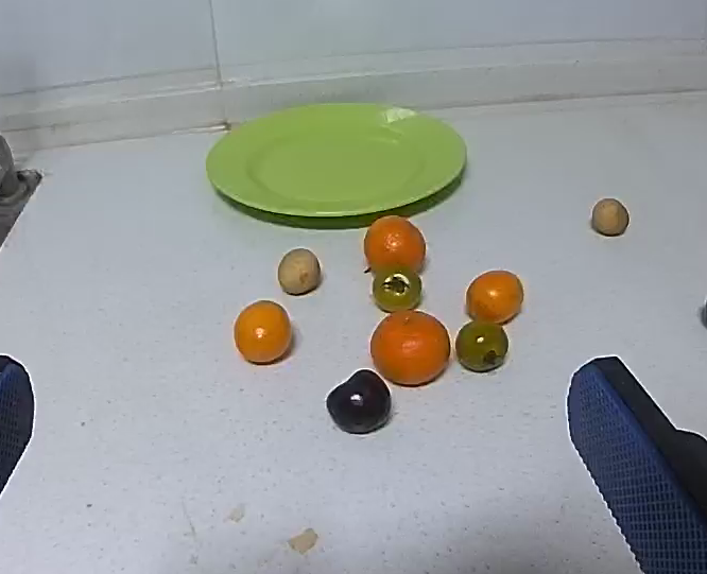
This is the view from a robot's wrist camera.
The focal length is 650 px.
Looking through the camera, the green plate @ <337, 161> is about 0.558 m away.
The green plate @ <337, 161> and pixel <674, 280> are 0.299 m apart.
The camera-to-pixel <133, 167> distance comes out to 0.579 m.
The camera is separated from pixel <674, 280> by 0.401 m.
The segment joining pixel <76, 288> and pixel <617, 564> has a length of 0.367 m.
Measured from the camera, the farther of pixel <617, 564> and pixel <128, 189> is pixel <128, 189>.
